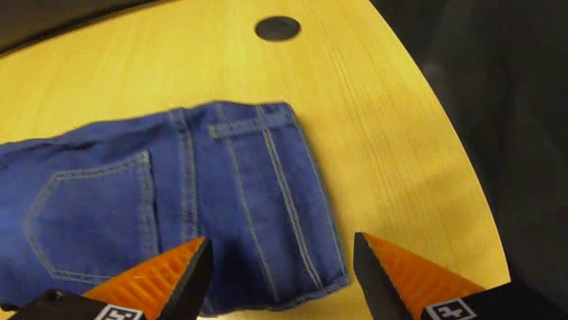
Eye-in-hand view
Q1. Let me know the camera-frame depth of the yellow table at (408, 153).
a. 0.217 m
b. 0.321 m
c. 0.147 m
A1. a

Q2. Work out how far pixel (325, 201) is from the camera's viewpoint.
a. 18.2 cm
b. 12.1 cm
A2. a

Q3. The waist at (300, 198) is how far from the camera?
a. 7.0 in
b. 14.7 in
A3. a

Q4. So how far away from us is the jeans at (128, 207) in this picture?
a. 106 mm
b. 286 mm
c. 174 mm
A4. c

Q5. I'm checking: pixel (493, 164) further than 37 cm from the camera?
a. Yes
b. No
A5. a

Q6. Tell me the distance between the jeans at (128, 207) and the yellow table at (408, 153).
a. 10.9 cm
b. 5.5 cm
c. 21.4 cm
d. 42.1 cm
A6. c

